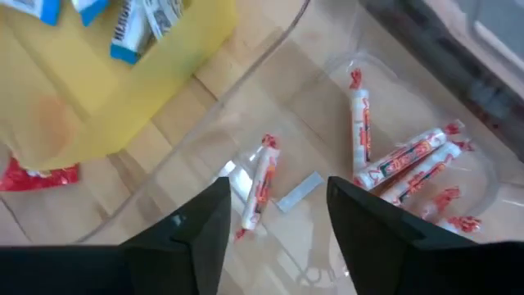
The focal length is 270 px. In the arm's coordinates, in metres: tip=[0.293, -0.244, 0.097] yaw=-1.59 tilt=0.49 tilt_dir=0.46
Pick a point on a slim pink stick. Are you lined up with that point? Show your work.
Slim pink stick: at (260, 190)
Going straight down, the gripper lands at: (305, 178)
Error right in the image: about -0.032 m
Error up in the image: about -0.008 m
Image right, in the arm's axes = (cos(yaw), sin(yaw)) = (cos(-1.59), sin(-1.59)) = (-0.019, -1.000)
Image up, in the arm's axes = (-sin(yaw), cos(yaw)) = (1.000, -0.019)
Move = error right * image right + error up * image up = -0.032 * (-0.019, -1.000) + (-0.008) * (1.000, -0.019) = (-0.007, 0.032) m
Goal = tip + move = (0.293, -0.244) + (-0.007, 0.032) = (0.286, -0.212) m
Length of the move = sqrt((-0.007)^2 + 0.032^2) = 0.033 m
Lined up (within 0.02 m)? 0.033 >= 0.02, so no
